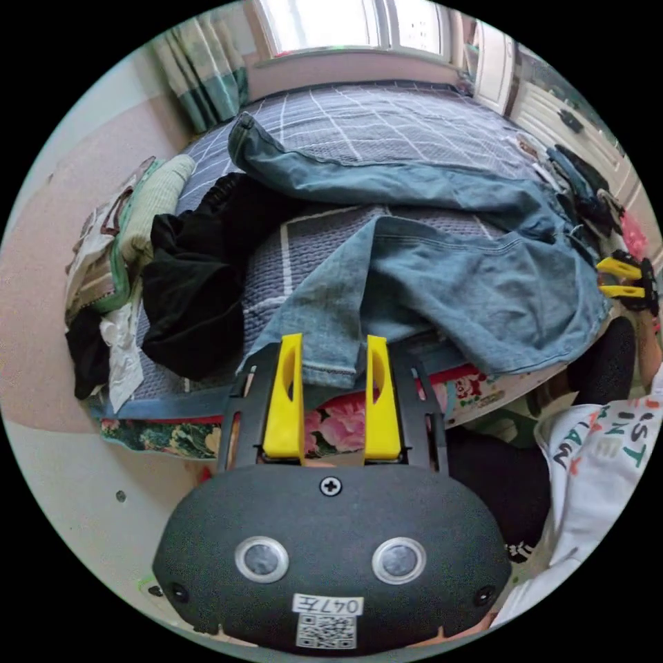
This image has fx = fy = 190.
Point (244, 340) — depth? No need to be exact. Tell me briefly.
The range from the camera to point (244, 340) is 25 centimeters.
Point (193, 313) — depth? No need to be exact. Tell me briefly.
The range from the camera to point (193, 313) is 18 centimeters.
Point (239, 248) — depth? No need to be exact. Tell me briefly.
The range from the camera to point (239, 248) is 26 centimeters.
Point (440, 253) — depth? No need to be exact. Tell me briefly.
The range from the camera to point (440, 253) is 24 centimeters.
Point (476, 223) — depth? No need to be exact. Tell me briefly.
The range from the camera to point (476, 223) is 28 centimeters.
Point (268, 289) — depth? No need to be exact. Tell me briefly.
The range from the camera to point (268, 289) is 26 centimeters.
